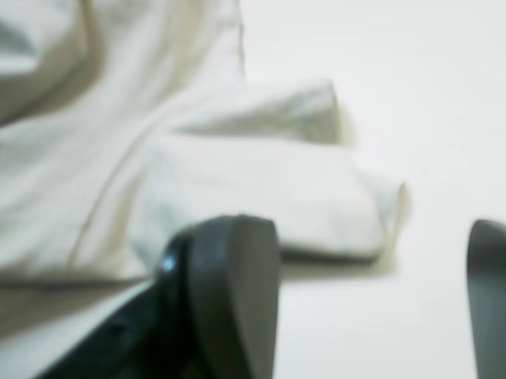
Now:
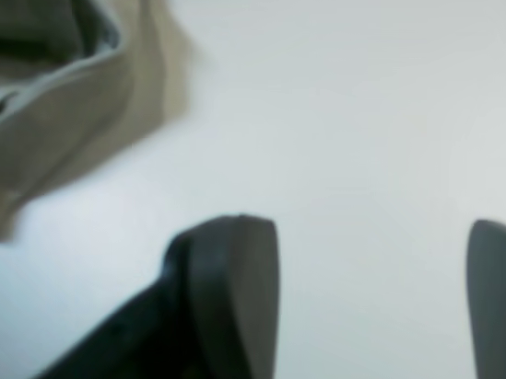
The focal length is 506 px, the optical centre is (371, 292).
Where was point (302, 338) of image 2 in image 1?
hidden
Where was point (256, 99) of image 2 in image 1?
[471, 117]
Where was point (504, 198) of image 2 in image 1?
out of view
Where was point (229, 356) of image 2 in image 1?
on the gripper
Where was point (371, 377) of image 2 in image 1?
out of view
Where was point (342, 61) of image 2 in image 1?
out of view
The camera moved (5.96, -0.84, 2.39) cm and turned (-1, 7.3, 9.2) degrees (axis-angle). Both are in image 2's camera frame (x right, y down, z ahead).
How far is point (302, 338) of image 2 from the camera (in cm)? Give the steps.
Match in image 1: hidden, so can't triangulate
Depth ≈ 21.4 cm
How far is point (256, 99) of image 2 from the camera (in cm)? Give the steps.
Match in image 1: (471, 117)
Lens distortion: small
With the camera's turn undone = (471, 117) rotated by (1, -7.3, -9.2) degrees = (376, 101)
Disparity in x = 376 - 256 = 120 px
Pixels from centre = 376 - 371 = 5 px
Depth = (focal length · move right - pixels from centre · move ahead) / disparity = (506 · 5.96 - 5 · 2.39) / 120 = (3015.76 - 11.95) / 120 = 3003.81 / 120 = 25.0 cm
